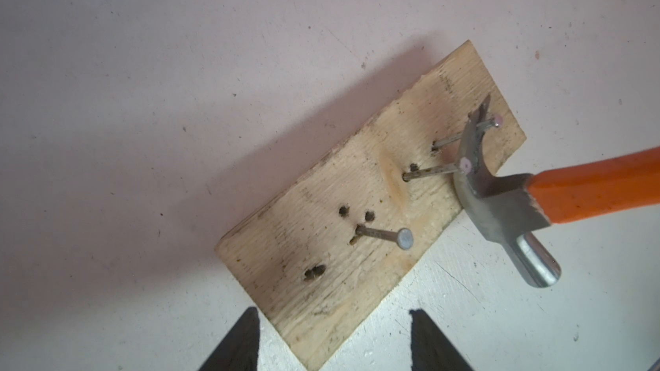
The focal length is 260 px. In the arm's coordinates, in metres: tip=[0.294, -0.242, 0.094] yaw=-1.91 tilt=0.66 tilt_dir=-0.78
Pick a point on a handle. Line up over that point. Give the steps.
Handle: pixel (642, 185)
Where the gripper would land: (305, 290)
Error right in the picture ~ 0.130 m
Error up in the picture ~ 0.047 m
Picture right, in the arm's axes = (cos(yaw), sin(yaw)) = (cos(-1.91), sin(-1.91)) = (-0.333, -0.943)
Picture up, in the arm's axes = (-sin(yaw), cos(yaw)) = (0.943, -0.333)
Move = error right * picture right + error up * picture up = 0.130 * (-0.333, -0.943) + 0.047 * (0.943, -0.333) = (0.001, -0.138) m
Goal = tip + move = (0.294, -0.242) + (0.001, -0.138) = (0.295, -0.380) m
Length of the move = sqrt(0.001**2 + (-0.138)**2) = 0.138 m
Lined up before the move (within 0.02 m)? 0.138 >= 0.02, so no
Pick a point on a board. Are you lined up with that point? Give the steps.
Board: pixel (316, 277)
Where the gripper would land: (305, 290)
Error right in the picture ~ 0.006 m
Error up in the picture ~ 0.005 m
Picture right, in the arm's axes = (cos(yaw), sin(yaw)) = (cos(-1.91), sin(-1.91)) = (-0.333, -0.943)
Picture up, in the arm's axes = (-sin(yaw), cos(yaw)) = (0.943, -0.333)
Move = error right * picture right + error up * picture up = 0.006 * (-0.333, -0.943) + 0.005 * (0.943, -0.333) = (0.003, -0.007) m
Goal = tip + move = (0.294, -0.242) + (0.003, -0.007) = (0.297, -0.249) m
Length of the move = sqrt(0.003**2 + (-0.007)**2) = 0.008 m
Lined up (within 0.02 m)? 0.008 < 0.02, so yes
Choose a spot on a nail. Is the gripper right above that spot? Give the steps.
Nail: pixel (403, 238)
Where the gripper would land: (305, 290)
Error right in the picture ~ 0.031 m
Error up in the picture ~ 0.027 m
Picture right, in the arm's axes = (cos(yaw), sin(yaw)) = (cos(-1.91), sin(-1.91)) = (-0.333, -0.943)
Picture up, in the arm's axes = (-sin(yaw), cos(yaw)) = (0.943, -0.333)
Move = error right * picture right + error up * picture up = 0.031 * (-0.333, -0.943) + 0.027 * (0.943, -0.333) = (0.015, -0.038) m
Goal = tip + move = (0.294, -0.242) + (0.015, -0.038) = (0.309, -0.280) m
Length of the move = sqrt(0.015**2 + (-0.038)**2) = 0.041 m
Lined up (within 0.02 m)? 0.041 >= 0.02, so no
